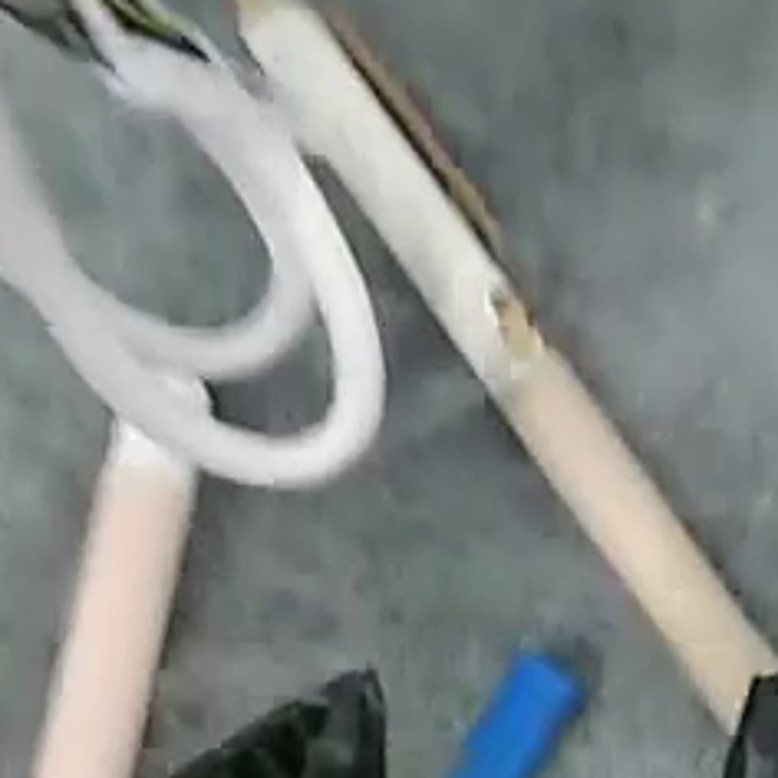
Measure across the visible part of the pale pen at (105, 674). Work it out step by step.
True size: about 1.3 cm
Edges: (57, 659), (152, 689)
Size in the image = sqrt((152 - 57)^2 + (689 - 659)^2) = 100 px
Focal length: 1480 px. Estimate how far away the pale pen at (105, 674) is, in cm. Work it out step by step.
Depth = focal length * true size / size in the image = 1480 * 1.3 / 100 = 19.2 cm
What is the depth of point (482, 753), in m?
0.198
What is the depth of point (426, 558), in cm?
20.8
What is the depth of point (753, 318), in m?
0.210
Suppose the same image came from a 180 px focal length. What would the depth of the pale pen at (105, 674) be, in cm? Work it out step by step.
Depth = focal length * true size / size in the image = 180 * 1.3 / 100 = 2.3 cm
